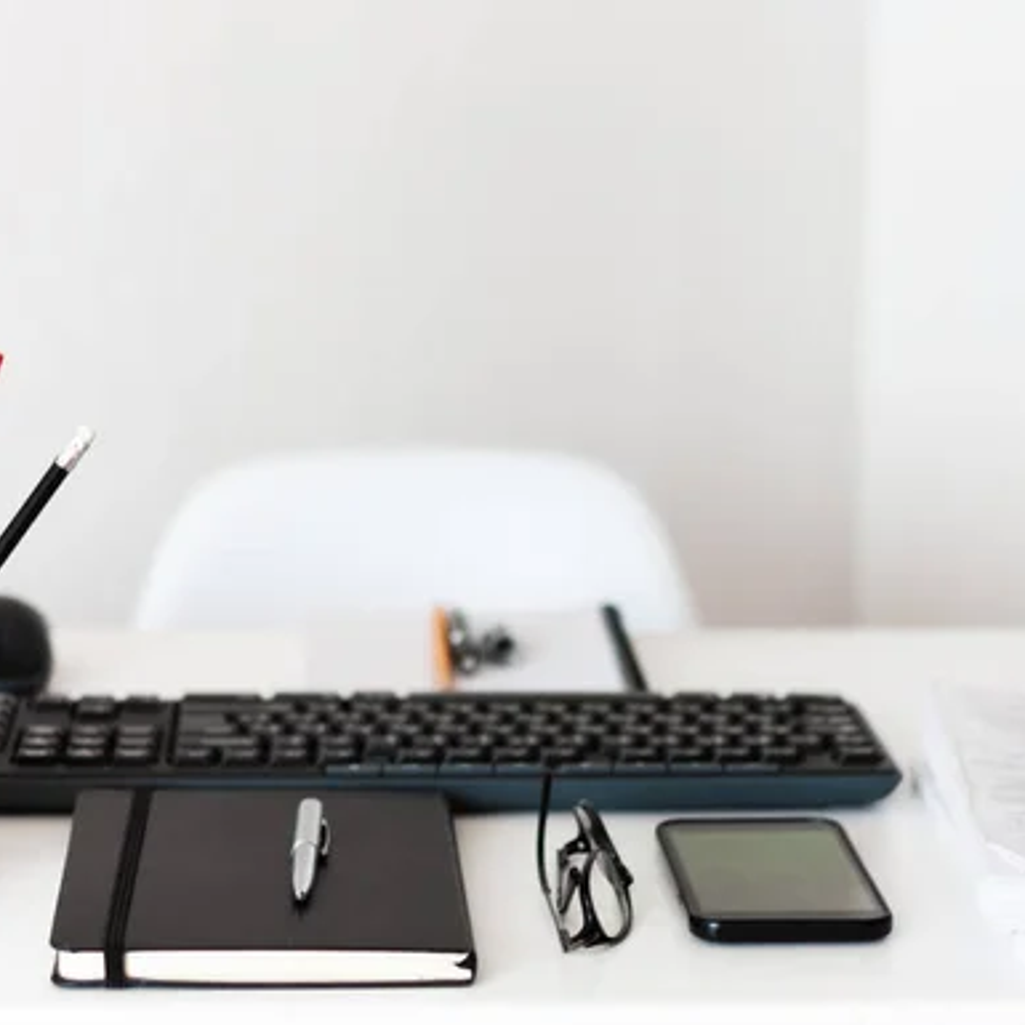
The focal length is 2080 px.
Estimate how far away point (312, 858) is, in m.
0.917
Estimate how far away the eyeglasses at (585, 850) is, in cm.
91.3
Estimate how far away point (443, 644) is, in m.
1.378
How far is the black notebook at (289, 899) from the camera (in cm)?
87.4
